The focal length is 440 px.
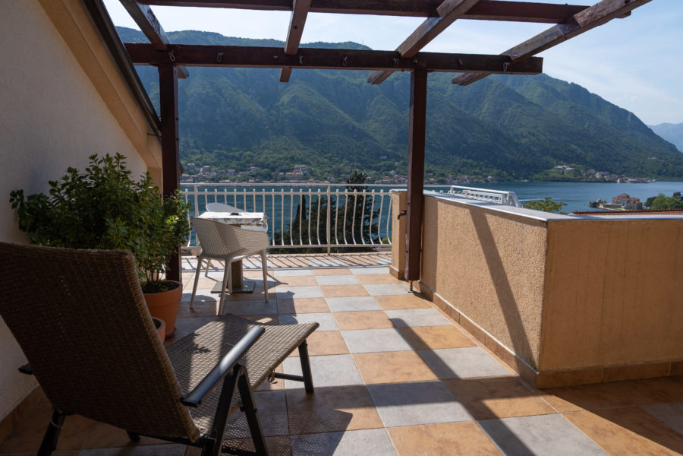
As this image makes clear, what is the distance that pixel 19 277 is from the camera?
1.24 m

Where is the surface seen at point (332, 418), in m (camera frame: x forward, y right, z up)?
(2.15, -0.04, -0.93)

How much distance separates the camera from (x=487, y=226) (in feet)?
9.95

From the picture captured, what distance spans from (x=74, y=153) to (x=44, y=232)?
84 centimetres

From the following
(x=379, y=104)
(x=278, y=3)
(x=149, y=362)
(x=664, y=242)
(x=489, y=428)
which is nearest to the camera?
(x=149, y=362)

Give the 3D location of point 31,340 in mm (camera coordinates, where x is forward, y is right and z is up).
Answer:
(1365, -963, -348)

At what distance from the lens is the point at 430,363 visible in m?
2.79

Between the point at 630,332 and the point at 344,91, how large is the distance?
770 inches

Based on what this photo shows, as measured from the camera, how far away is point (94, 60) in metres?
3.00

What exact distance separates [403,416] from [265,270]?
2.11 metres

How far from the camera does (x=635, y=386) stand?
8.23ft

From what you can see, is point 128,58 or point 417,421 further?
point 128,58

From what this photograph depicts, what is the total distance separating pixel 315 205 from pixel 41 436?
12079 millimetres

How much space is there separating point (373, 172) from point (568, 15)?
491 inches

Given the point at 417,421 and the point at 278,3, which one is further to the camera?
the point at 278,3

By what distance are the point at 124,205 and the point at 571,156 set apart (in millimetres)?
22547

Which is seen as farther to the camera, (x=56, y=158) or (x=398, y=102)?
(x=398, y=102)

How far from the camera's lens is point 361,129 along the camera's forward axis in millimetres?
19328

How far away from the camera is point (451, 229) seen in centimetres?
368

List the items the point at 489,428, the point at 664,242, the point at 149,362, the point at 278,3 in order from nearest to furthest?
the point at 149,362
the point at 489,428
the point at 664,242
the point at 278,3

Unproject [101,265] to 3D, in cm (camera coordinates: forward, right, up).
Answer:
(115, -63, -10)

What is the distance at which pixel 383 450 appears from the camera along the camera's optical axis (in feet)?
6.25

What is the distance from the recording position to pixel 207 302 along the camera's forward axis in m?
4.05
